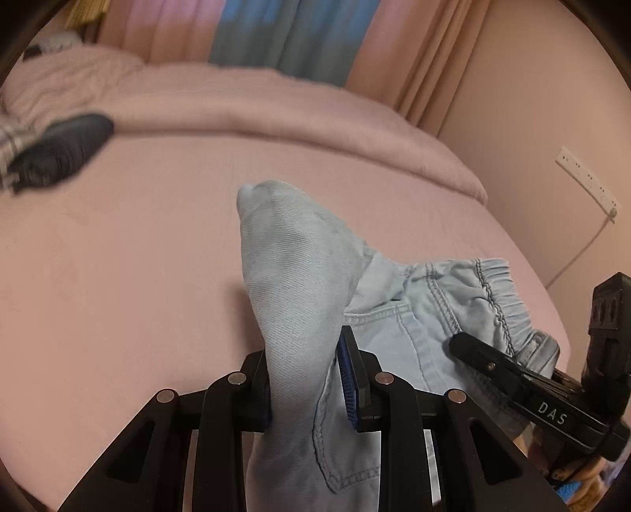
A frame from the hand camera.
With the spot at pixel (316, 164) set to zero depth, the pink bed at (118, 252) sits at -28 cm.
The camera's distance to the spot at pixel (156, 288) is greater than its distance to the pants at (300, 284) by 10 cm.
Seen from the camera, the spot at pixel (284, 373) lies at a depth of 8 cm.
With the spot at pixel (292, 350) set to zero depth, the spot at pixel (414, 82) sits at 96 cm.
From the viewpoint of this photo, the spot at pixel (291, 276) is 10 cm away.
